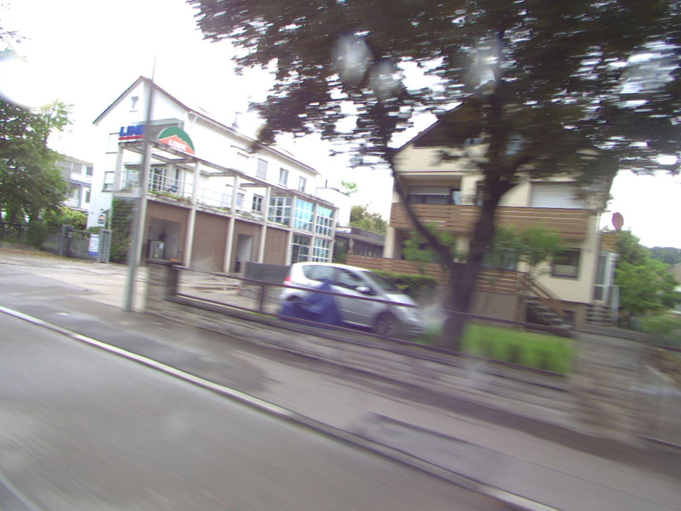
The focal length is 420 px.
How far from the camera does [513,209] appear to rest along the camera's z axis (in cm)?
1812

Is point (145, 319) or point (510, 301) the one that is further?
point (510, 301)

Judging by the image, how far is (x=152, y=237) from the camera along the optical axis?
25331 mm

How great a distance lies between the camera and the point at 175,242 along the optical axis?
994 inches

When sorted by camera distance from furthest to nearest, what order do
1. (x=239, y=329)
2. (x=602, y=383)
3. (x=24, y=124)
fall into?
1. (x=24, y=124)
2. (x=239, y=329)
3. (x=602, y=383)

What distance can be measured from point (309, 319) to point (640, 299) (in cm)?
2554

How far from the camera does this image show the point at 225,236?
90.4 feet

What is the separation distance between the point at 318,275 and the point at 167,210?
14719 mm

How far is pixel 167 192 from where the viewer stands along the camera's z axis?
26.0 meters

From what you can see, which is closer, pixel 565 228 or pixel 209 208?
pixel 565 228

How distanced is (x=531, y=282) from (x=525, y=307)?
2.94ft

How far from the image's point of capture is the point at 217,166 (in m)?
29.8

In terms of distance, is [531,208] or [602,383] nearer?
[602,383]

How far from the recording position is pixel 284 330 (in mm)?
6826

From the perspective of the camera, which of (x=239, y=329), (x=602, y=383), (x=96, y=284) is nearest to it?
(x=602, y=383)

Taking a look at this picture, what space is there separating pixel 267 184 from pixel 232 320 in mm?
28426

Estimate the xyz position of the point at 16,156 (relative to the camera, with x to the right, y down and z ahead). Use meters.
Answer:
(-16.61, -4.85, 21.24)

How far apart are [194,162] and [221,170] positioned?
6.81ft

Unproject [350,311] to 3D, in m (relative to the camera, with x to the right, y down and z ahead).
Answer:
(0.23, 1.30, 10.21)

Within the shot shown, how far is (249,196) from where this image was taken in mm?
32982

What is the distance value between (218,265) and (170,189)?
5.51m

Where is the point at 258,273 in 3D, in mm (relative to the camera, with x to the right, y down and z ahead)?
(-3092, 657, 15649)

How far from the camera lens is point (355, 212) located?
47.0m
